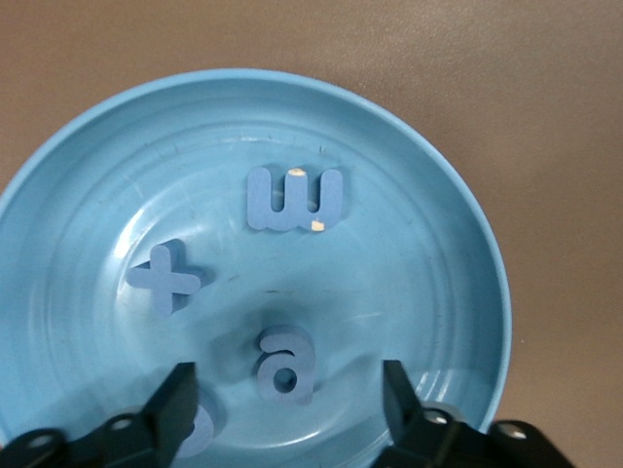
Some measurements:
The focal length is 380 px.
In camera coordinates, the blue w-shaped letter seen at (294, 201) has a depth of 0.144 m.
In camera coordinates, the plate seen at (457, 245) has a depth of 0.146 m.
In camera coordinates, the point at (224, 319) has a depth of 0.158 m.
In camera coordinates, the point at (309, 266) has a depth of 0.156 m.
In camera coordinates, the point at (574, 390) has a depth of 0.177 m.
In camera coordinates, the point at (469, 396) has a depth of 0.151 m.
